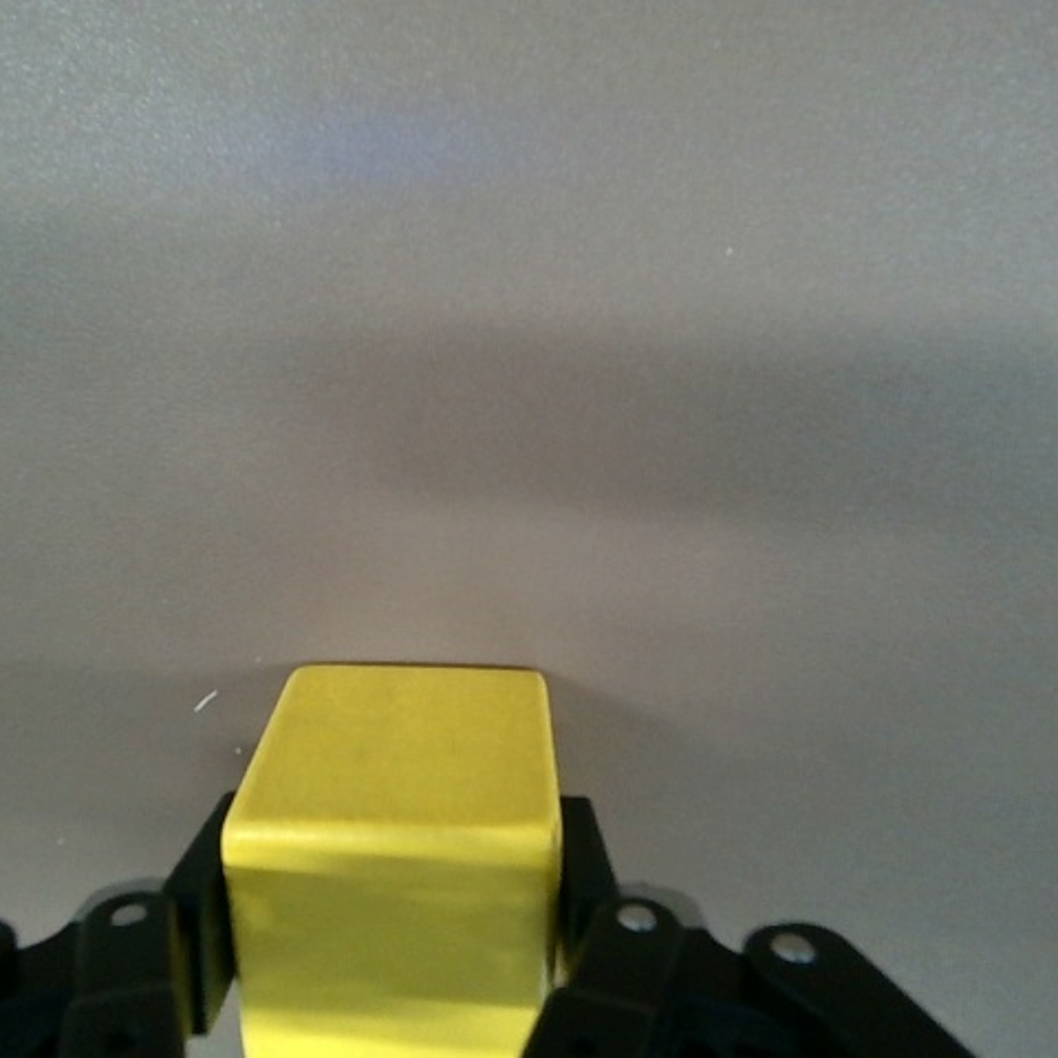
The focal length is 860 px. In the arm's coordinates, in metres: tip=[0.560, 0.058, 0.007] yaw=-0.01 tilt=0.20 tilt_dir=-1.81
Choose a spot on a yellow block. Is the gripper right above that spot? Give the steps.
Yellow block: pixel (391, 832)
Spot straight below the gripper: (412, 842)
Error right in the image ≈ 0.002 m
Error up in the image ≈ 0.029 m
Image right, in the arm's axes = (cos(yaw), sin(yaw)) = (cos(-0.01), sin(-0.01)) = (1.000, -0.010)
Image up, in the arm's axes = (-sin(yaw), cos(yaw)) = (0.010, 1.000)
Move = error right × image right + error up × image up = 0.002 × (1.000, -0.010) + 0.029 × (0.010, 1.000) = (0.002, 0.029) m
New position = tip + move = (0.560, 0.058) + (0.002, 0.029) = (0.562, 0.087) m
Distance to move = √(0.002² + 0.029²) = 0.029 m
Lined up (within 0.02 m)? 0.029 ≥ 0.02, so no
